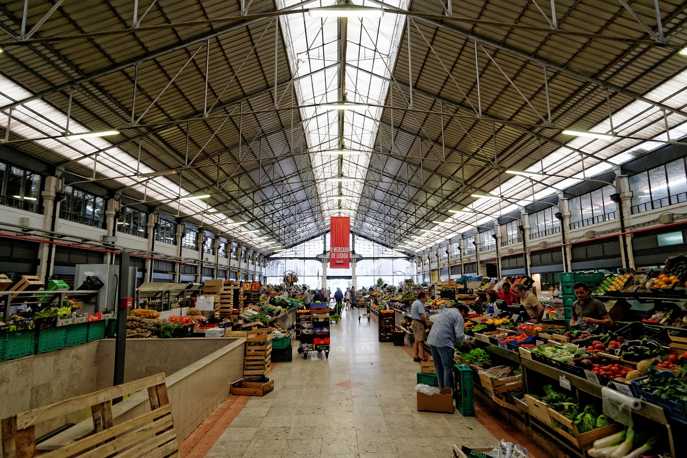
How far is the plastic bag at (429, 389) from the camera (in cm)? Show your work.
Edges: (415, 386), (440, 392)
Real span ≈ 36.6 cm
Span in pixels = sqrt((440 - 415)^2 + (392 - 386)^2) = 26 px
Focal length ≈ 360 px
Depth = focal length * real span / span in pixels = 360 * 36.6 / 26 = 506.8 cm
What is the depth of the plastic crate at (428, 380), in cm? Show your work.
Edges: (416, 378), (437, 380)
Real span ≈ 33.1 cm
Span in pixels = sqrt((437 - 416)^2 + (380 - 378)^2) = 21 px
Depth = focal length * real span / span in pixels = 360 * 33.1 / 21 = 567.4 cm
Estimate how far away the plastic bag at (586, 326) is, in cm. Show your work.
Edges: (574, 321), (595, 330)
Real span ≈ 31.4 cm
Span in pixels = sqrt((595 - 574)^2 + (330 - 321)^2) = 23 px
Depth = focal length * real span / span in pixels = 360 * 31.4 / 23 = 491.5 cm
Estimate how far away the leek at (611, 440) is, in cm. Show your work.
Edges: (593, 448), (626, 435)
Real span ≈ 30.3 cm
Span in pixels = sqrt((626 - 593)^2 + (448 - 435)^2) = 35 px
Depth = focal length * real span / span in pixels = 360 * 30.3 / 35 = 311.7 cm
